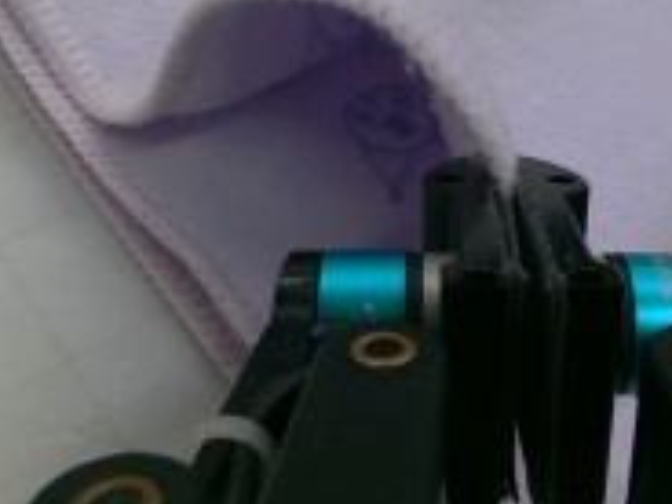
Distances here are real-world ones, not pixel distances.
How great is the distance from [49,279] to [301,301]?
65 millimetres

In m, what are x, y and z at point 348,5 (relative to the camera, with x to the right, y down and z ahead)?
(0.002, -0.030, 0.096)

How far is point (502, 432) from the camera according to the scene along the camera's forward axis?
81 millimetres

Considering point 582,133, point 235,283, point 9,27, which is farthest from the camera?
point 582,133

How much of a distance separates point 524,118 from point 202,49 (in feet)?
0.259

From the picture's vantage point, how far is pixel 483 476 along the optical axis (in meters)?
0.082

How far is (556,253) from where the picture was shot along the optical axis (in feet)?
0.264

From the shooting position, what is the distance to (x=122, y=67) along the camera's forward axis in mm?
137

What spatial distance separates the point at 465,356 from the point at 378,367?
1.4cm

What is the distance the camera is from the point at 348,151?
0.149 m

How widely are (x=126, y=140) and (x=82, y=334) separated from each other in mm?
31

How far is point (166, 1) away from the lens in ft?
0.506

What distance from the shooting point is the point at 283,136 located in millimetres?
145

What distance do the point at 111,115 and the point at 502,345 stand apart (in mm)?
78

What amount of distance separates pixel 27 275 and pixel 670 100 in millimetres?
142

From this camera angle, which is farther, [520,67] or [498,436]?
[520,67]

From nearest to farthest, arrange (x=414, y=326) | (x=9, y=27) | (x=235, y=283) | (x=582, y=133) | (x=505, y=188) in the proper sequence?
(x=414, y=326)
(x=505, y=188)
(x=235, y=283)
(x=9, y=27)
(x=582, y=133)

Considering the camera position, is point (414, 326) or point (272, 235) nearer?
point (414, 326)

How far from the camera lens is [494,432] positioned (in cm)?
8.0

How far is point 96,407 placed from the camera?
12.3 cm

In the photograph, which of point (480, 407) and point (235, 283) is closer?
point (480, 407)

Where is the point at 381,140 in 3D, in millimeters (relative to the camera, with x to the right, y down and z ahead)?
(9, -22, 152)

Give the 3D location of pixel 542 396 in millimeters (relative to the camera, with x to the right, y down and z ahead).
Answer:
(21, 15, 80)
